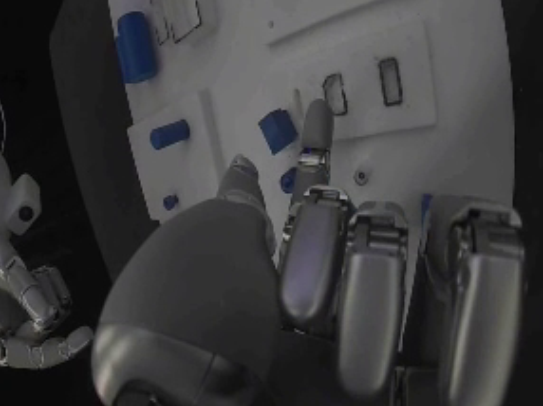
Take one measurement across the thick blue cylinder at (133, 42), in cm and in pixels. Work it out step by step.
Real span ≈ 6.0 cm
Endpoints: (126, 13), (143, 79)
Apparent span = √((143 − 126)² + (79 − 13)²) = 68 px
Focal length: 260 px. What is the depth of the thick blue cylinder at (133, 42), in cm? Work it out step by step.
Distance = focal length × real span ÷ apparent span = 260 × 6.0 ÷ 68 = 22.9 cm
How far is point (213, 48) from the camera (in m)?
0.211
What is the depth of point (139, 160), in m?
0.309
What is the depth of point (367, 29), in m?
0.144
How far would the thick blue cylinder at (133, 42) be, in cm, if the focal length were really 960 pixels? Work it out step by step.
Distance = focal length × real span ÷ apparent span = 960 × 6.0 ÷ 68 = 84.7 cm
